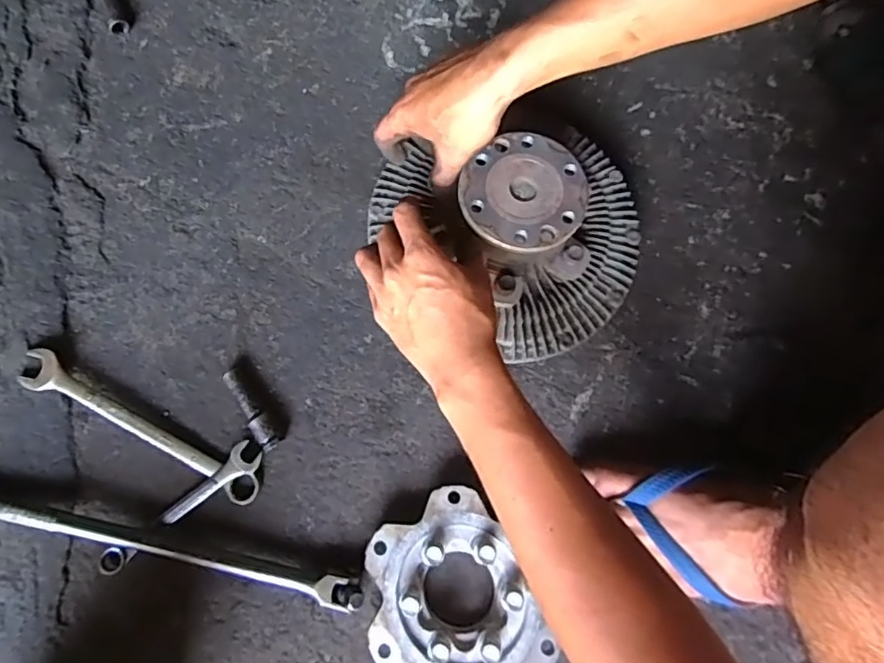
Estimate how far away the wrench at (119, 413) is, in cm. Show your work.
Edges: (25, 363), (259, 491)
Actual size across the line of sight ≈ 24.6 cm
Size in the image = √((259 - 25)² + (491 - 363)²) = 267 px
Focal length ≈ 550 px
Depth = focal length · actual size / size in the image = 550 · 24.6 / 267 = 50.7 cm
